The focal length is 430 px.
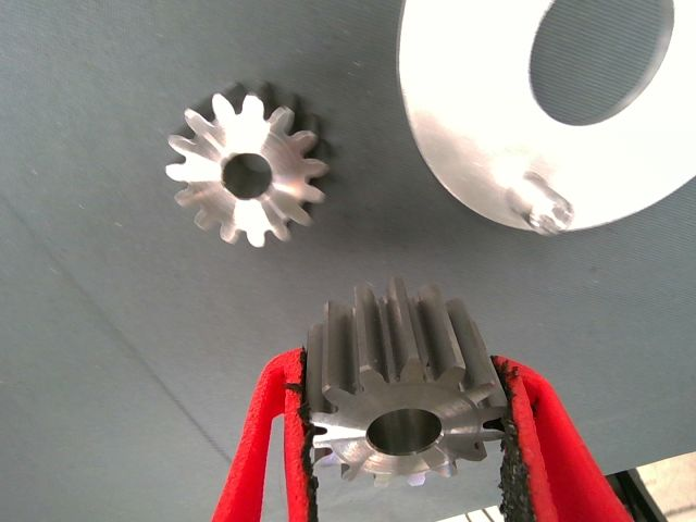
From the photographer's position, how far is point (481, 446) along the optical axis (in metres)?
0.089

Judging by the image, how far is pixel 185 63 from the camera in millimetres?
143

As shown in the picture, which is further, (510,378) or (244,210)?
(244,210)

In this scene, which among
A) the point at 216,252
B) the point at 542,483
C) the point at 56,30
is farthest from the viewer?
the point at 216,252

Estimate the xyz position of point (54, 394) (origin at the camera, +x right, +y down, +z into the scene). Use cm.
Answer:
(-15.3, 6.5, 21.4)

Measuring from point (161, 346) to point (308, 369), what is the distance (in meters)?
0.146

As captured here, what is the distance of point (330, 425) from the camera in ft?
0.273

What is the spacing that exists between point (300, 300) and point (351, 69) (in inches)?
3.98

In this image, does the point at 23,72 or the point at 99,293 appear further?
the point at 99,293

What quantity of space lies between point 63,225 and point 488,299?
18.8 centimetres

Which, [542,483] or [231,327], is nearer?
[542,483]

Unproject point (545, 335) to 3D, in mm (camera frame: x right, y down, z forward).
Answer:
(99, 36, 221)

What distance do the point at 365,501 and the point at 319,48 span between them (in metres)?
0.272

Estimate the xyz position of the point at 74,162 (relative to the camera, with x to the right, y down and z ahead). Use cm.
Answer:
(-10.4, -3.9, 15.6)

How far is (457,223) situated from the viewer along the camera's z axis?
0.183 metres

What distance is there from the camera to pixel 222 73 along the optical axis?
14.5cm

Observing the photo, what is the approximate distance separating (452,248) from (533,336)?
73 millimetres

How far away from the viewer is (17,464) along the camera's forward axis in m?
0.239

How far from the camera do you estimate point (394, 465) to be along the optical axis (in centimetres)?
9.1

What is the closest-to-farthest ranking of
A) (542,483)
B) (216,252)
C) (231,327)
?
(542,483) → (216,252) → (231,327)

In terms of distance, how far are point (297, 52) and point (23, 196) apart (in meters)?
0.118

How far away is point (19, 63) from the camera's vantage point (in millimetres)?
138

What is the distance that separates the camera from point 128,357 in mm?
206
